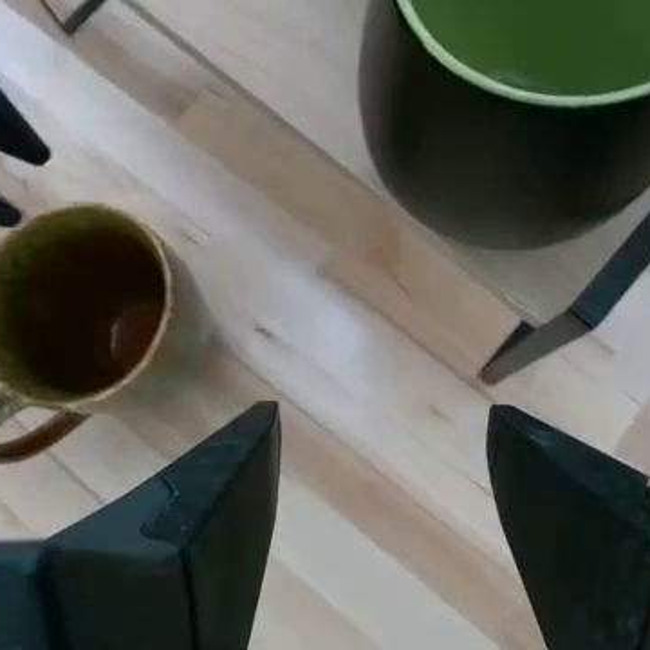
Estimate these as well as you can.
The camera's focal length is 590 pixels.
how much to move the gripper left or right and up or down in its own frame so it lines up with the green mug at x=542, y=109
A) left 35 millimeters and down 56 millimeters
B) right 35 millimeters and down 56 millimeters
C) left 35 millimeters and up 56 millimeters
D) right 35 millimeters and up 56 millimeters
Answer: D) right 35 millimeters and up 56 millimeters
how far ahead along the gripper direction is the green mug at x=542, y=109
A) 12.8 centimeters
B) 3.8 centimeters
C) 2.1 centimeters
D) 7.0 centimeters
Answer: B) 3.8 centimeters
